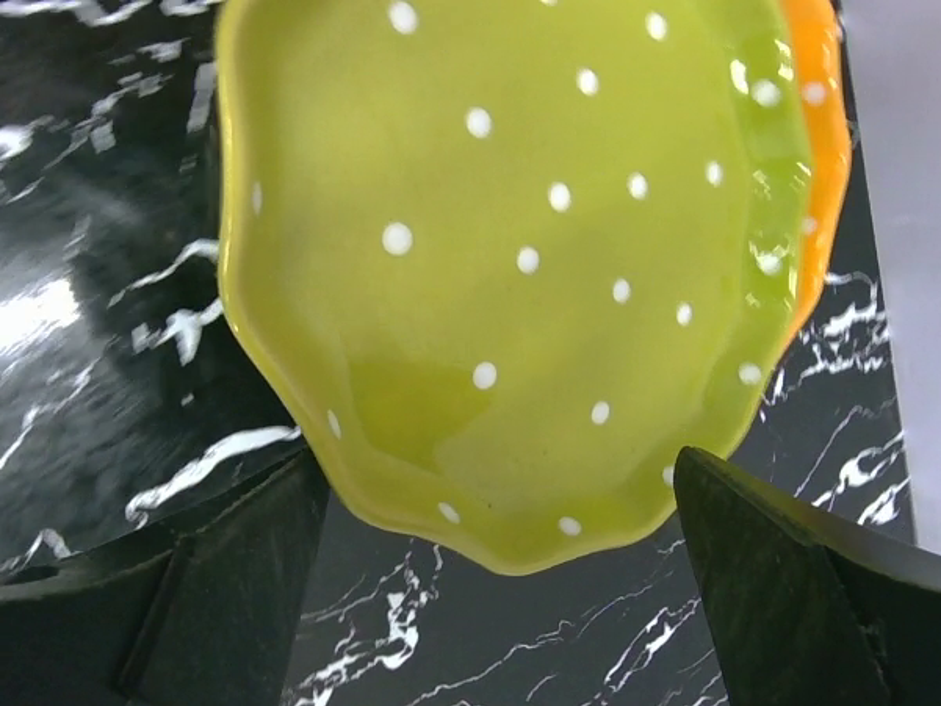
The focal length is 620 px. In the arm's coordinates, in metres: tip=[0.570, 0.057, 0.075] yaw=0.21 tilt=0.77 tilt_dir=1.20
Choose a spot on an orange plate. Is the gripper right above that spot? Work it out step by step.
Orange plate: at (811, 22)
Going straight down, the gripper lands at: (457, 432)
Error right in the image ≈ 0.129 m
Error up in the image ≈ 0.119 m
Image right, in the arm's axes = (cos(yaw), sin(yaw)) = (cos(0.21), sin(0.21)) = (0.978, 0.208)
Image up, in the arm's axes = (-sin(yaw), cos(yaw)) = (-0.208, 0.978)
Move = error right × image right + error up × image up = 0.129 × (0.978, 0.208) + 0.119 × (-0.208, 0.978) = (0.101, 0.143) m
Target = tip + move = (0.570, 0.057) + (0.101, 0.143) = (0.671, 0.200) m
Length of the move = √(0.101² + 0.143²) = 0.175 m
Lined up (within 0.02 m)? 0.175 ≥ 0.02, so no
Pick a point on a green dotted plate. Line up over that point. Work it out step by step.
Green dotted plate: at (512, 218)
Going straight down, the gripper lands at: (457, 432)
Error right in the image ≈ 0.023 m
Error up in the image ≈ 0.057 m
Image right, in the arm's axes = (cos(yaw), sin(yaw)) = (cos(0.21), sin(0.21)) = (0.978, 0.208)
Image up, in the arm's axes = (-sin(yaw), cos(yaw)) = (-0.208, 0.978)
Move = error right × image right + error up × image up = 0.023 × (0.978, 0.208) + 0.057 × (-0.208, 0.978) = (0.011, 0.061) m
Target = tip + move = (0.570, 0.057) + (0.011, 0.061) = (0.581, 0.118) m
Length of the move = √(0.011² + 0.061²) = 0.062 m
Lined up to begin with (within 0.02 m)? 0.062 ≥ 0.02, so no
